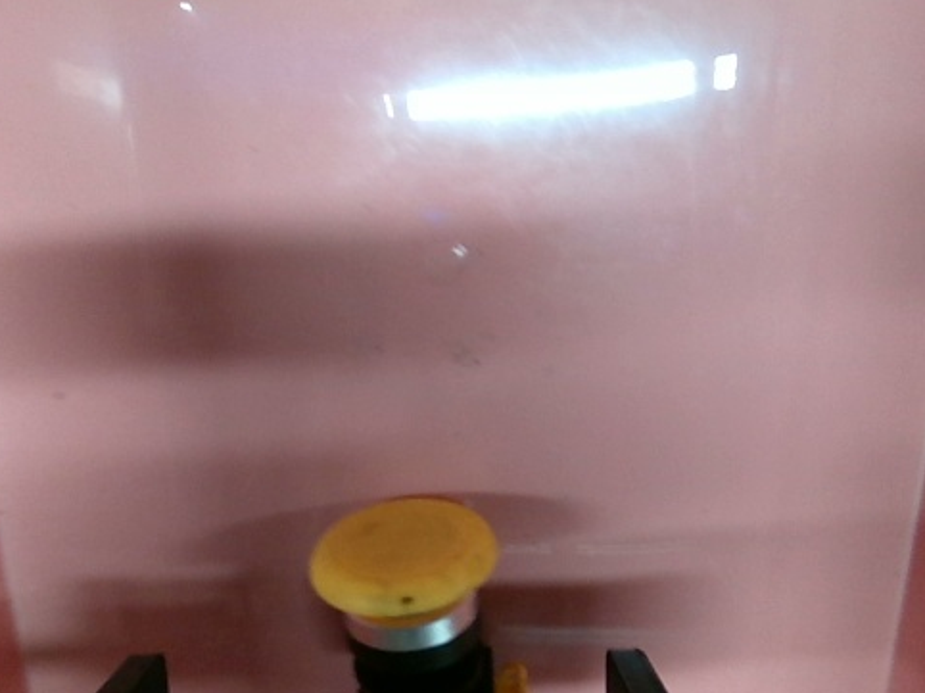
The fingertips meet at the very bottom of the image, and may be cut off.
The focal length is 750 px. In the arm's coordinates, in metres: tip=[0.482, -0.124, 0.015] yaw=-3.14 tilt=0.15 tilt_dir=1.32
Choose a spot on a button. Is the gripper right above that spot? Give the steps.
Button: at (405, 678)
Where the gripper would land: (389, 670)
Offset right in the image: about 0.005 m
Offset up in the image: about 0.004 m
Image right, in the arm's axes = (cos(yaw), sin(yaw)) = (cos(-3.14), sin(-3.14)) = (-1.000, -0.002)
Image up, in the arm's axes = (-sin(yaw), cos(yaw)) = (0.002, -1.000)
Move = offset right * image right + offset up * image up = 0.005 * (-1.000, -0.002) + 0.004 * (0.002, -1.000) = (-0.005, -0.004) m
Goal = tip + move = (0.482, -0.124) + (-0.005, -0.004) = (0.477, -0.128) m
Length of the move = sqrt((-0.005)^2 + (-0.004)^2) = 0.006 m
Lined up (within 0.02 m)? 0.006 < 0.02, so yes
